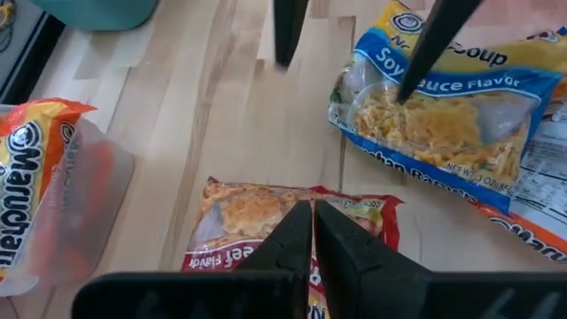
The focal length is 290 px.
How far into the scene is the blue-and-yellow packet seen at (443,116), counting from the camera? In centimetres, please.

Its depth is about 16.1 cm.

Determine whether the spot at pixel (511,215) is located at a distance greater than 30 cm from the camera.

no

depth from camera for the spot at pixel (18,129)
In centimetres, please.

It's roughly 18.0 cm from the lens.

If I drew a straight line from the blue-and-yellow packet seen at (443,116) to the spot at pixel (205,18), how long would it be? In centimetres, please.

I'd say 25.7 cm.

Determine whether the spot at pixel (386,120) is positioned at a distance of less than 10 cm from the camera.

no

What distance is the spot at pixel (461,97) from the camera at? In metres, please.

The camera is 0.160 m from the spot at pixel (461,97).

